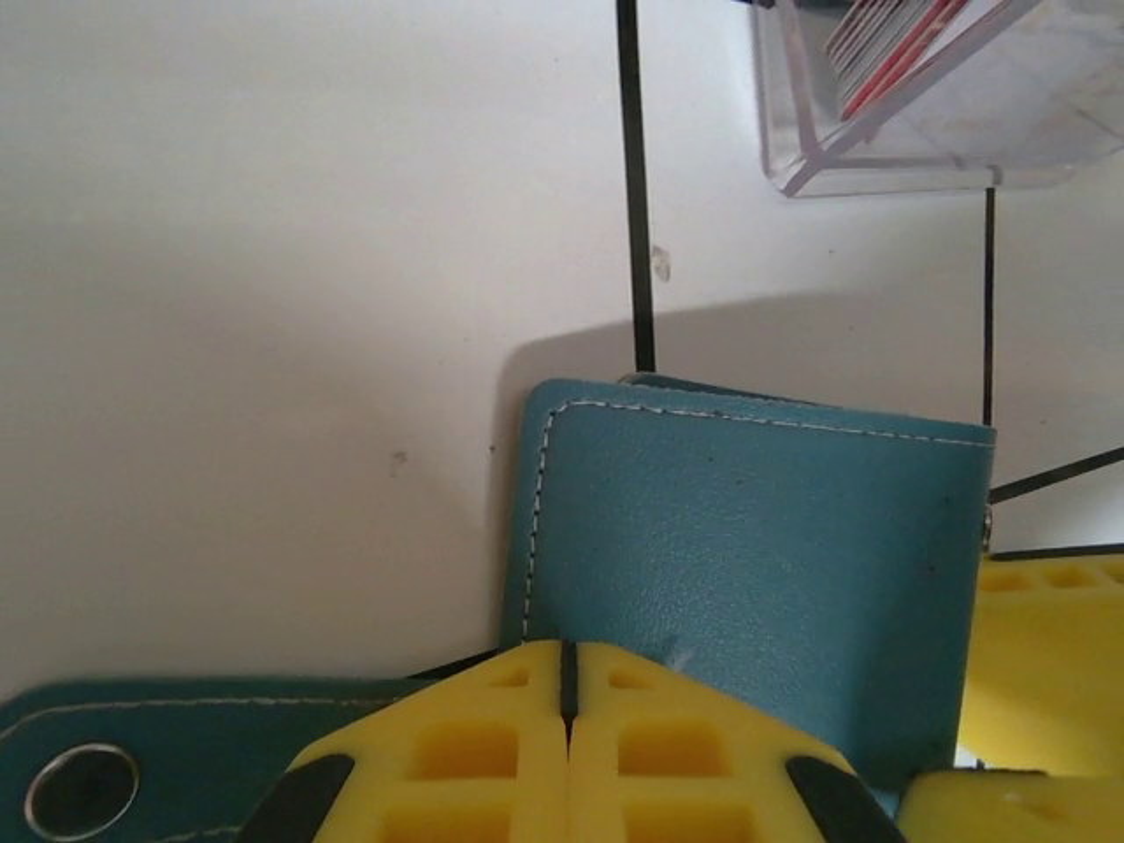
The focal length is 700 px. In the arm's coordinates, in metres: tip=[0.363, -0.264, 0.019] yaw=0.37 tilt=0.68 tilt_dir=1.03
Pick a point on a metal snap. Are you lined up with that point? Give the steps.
Metal snap: pixel (79, 791)
Going straight down, the gripper lands at: (528, 651)
Error right in the picture ≈ -0.055 m
Error up in the picture ≈ -0.004 m
Picture right, in the arm's axes = (cos(yaw), sin(yaw)) = (cos(0.37), sin(0.37)) = (0.932, 0.362)
Picture up, in the arm's axes = (-sin(yaw), cos(yaw)) = (-0.362, 0.932)
Move = error right · picture right + error up · picture up = -0.055 · (0.932, 0.362) + (-0.004) · (-0.362, 0.932) = (-0.050, -0.024) m
Goal = tip + move = (0.363, -0.264) + (-0.050, -0.024) = (0.313, -0.288) m
Length of the move = √((-0.050)² + (-0.024)²) = 0.055 m
Lined up (within 0.02 m)? 0.055 ≥ 0.02, so no
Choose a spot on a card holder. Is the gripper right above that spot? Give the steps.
Card holder: pixel (756, 545)
Going straight down, the gripper lands at: (528, 651)
Error right in the picture ≈ 0.026 m
Error up in the picture ≈ 0.017 m
Picture right, in the arm's axes = (cos(yaw), sin(yaw)) = (cos(0.37), sin(0.37)) = (0.932, 0.362)
Picture up, in the arm's axes = (-sin(yaw), cos(yaw)) = (-0.362, 0.932)
Move = error right · picture right + error up · picture up = 0.026 · (0.932, 0.362) + 0.017 · (-0.362, 0.932) = (0.018, 0.025) m
Goal = tip + move = (0.363, -0.264) + (0.018, 0.025) = (0.381, -0.239) m
Length of the move = √(0.018² + 0.025²) = 0.031 m
Lined up (within 0.02 m)? 0.031 ≥ 0.02, so no
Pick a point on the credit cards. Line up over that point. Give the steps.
Credit cards: pixel (896, 36)
Going straight down, the gripper lands at: (528, 651)
Error right in the picture ≈ 0.052 m
Error up in the picture ≈ 0.092 m
Picture right, in the arm's axes = (cos(yaw), sin(yaw)) = (cos(0.37), sin(0.37)) = (0.932, 0.362)
Picture up, in the arm's axes = (-sin(yaw), cos(yaw)) = (-0.362, 0.932)
Move = error right · picture right + error up · picture up = 0.052 · (0.932, 0.362) + 0.092 · (-0.362, 0.932) = (0.015, 0.105) m
Goal = tip + move = (0.363, -0.264) + (0.015, 0.105) = (0.378, -0.159) m
Length of the move = √(0.015² + 0.105²) = 0.106 m
Lined up already (within 0.02 m)? 0.106 ≥ 0.02, so no
